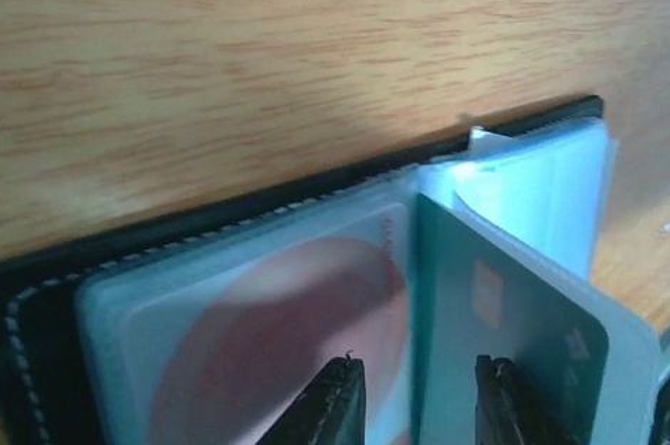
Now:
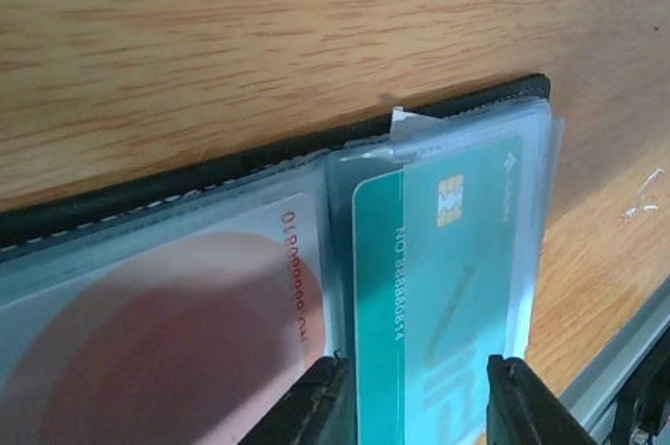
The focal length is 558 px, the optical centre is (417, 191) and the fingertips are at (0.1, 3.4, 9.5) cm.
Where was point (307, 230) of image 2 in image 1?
[400, 236]
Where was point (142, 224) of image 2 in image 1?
[272, 228]
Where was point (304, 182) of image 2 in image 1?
[399, 193]
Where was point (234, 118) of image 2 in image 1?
[344, 135]
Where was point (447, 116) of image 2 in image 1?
[517, 135]
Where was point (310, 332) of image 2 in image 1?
[396, 327]
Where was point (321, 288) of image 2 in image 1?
[407, 288]
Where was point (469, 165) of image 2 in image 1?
[534, 179]
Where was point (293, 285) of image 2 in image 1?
[386, 285]
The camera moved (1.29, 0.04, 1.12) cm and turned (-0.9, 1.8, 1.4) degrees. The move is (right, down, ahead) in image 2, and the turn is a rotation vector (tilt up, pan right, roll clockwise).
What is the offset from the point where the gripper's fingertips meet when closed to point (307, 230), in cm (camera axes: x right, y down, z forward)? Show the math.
Match in image 1: (400, 236)
Lens distortion: small
With the camera's turn undone = (400, 236) rotated by (0.9, -1.8, -1.4) degrees = (383, 228)
Shift in x = 383 - 307 = 76 px
Pixels from centre = 383 - 417 = -34 px
Depth = (focal length * move right - pixels from centre * move ahead) / shift = (558 * 1.29 - (-34) * 1.12) / 76 = (719.82 - (-38.08)) / 76 = 757.9 / 76 = 10.0 cm
Right of the camera = (x - centre x) * depth / focal length = (307 - 417) * 10.0 / 558 = -2.0 cm
Down from the camera = (y - centre y) * depth / focal length = (230 - 191) * 10.0 / 558 = 0.7 cm
From the fingertips = (right, down, depth) - fingertips = (-2.0, 0.7, 10.0) - (0.1, 3.4, 9.5) = (-2.1, -2.7, 0.5) cm
Between the fingers? no
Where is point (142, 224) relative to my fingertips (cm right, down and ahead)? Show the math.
Match in image 1: (272, 228)
Lens distortion: small
With the camera's turn undone = (272, 228) rotated by (0.9, -1.8, -1.4) degrees = (254, 223)
Shift in x = 254 - 142 = 112 px
Pixels from centre = 254 - 417 = -163 px
Depth = (focal length * move right - pixels from centre * move ahead) / shift = (558 * 1.29 - (-163) * 1.12) / 112 = (719.82 - (-182.56)) / 112 = 902.38 / 112 = 8.1 cm
Right of the camera = (x - centre x) * depth / focal length = (142 - 417) * 8.1 / 558 = -4.0 cm
Down from the camera = (y - centre y) * depth / focal length = (224 - 191) * 8.1 / 558 = 0.5 cm
From the fingertips = (right, down, depth) - fingertips = (-4.0, 0.5, 8.1) - (0.1, 3.4, 9.5) = (-4.1, -2.9, -1.4) cm
Between the fingers? no
